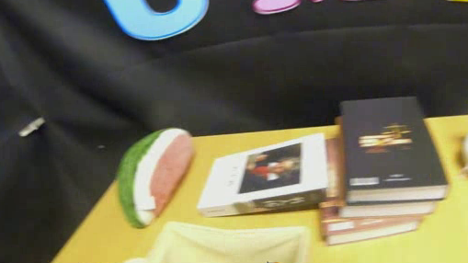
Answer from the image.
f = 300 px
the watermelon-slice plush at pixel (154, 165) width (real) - 143 mm
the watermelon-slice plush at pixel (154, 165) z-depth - 652 mm
